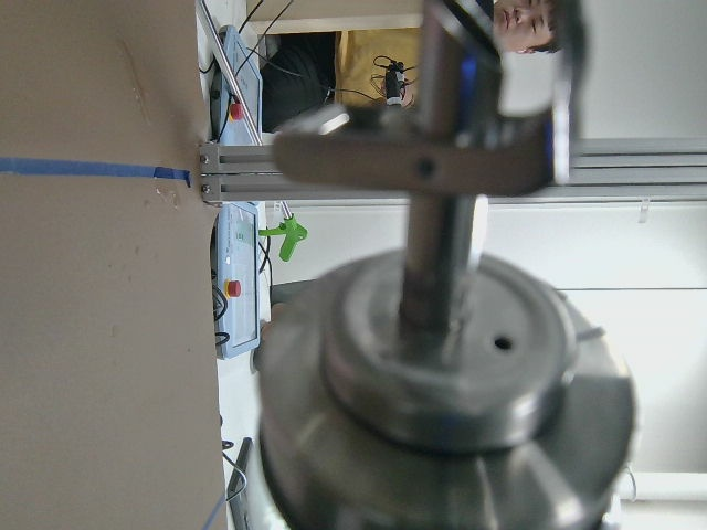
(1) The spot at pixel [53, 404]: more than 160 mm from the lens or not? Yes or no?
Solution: yes
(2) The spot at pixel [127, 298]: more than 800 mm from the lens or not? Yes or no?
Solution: no
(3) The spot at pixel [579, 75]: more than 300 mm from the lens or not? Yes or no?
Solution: no
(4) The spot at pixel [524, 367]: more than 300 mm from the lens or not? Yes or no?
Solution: no
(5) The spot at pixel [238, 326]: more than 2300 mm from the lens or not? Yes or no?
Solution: no
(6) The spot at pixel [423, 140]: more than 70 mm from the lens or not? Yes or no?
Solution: yes
